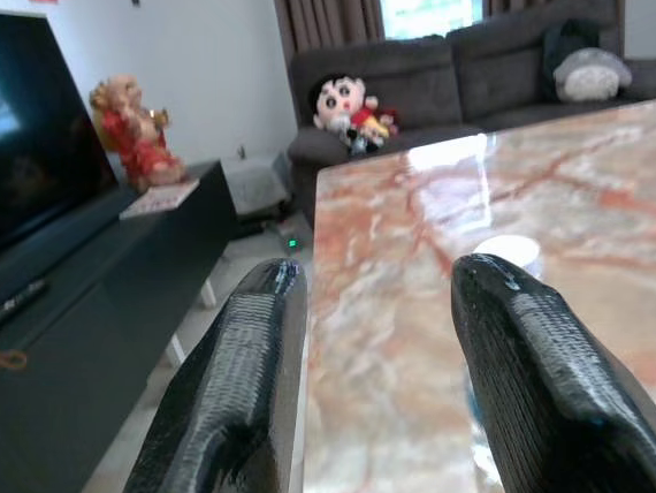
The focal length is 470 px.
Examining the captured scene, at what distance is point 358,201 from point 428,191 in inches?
4.36

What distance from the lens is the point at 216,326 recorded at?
0.226 ft

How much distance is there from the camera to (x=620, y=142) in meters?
0.728

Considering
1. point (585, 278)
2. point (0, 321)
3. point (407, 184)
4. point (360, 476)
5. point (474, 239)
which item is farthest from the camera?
point (0, 321)

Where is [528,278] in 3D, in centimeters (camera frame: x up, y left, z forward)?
(-0.6, -3.6, 8.1)

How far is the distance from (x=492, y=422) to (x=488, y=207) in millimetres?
557

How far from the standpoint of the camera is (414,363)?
0.369 metres

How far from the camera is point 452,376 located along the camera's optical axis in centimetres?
34.7

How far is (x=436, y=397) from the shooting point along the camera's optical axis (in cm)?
33.2

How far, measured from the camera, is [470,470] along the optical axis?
274 mm

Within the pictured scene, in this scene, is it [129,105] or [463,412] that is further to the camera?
[129,105]

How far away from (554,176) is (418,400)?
458 millimetres

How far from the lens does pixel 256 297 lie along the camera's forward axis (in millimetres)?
74

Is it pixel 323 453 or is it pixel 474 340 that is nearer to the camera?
pixel 474 340

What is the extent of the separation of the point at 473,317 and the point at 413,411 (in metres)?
0.263

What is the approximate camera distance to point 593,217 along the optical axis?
0.516 m

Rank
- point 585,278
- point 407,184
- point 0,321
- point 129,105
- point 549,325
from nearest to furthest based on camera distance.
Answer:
1. point 549,325
2. point 585,278
3. point 407,184
4. point 0,321
5. point 129,105

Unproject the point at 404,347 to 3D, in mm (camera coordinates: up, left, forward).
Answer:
(-84, -64, 390)

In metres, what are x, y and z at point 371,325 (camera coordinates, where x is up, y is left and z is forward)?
(-0.072, -0.040, 0.428)

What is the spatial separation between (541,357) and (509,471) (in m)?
0.022

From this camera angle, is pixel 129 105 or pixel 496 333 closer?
pixel 496 333

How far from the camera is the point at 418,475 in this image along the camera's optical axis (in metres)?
0.279

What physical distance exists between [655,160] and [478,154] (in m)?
0.271
